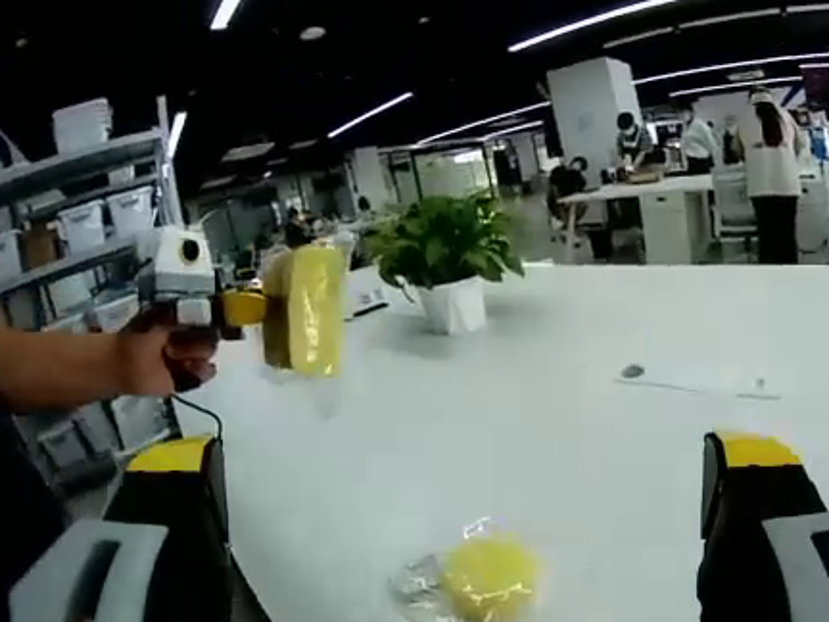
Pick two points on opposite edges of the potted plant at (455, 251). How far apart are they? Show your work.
True size ≈ 26.0 cm
Endpoints: (416, 289), (500, 208)
Apparent size = sqrt((500 - 416)^2 + (289 - 208)^2) = 117 px
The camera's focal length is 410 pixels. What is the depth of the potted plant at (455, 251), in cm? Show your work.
Distance = focal length * true size / apparent size = 410 * 26.0 / 117 = 91.1 cm
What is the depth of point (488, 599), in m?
0.240
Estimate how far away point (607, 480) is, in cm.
38.3
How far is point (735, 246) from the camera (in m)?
2.656
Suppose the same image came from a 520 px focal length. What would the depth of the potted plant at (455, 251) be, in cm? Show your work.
Distance = focal length * true size / apparent size = 520 * 26.0 / 117 = 115.6 cm
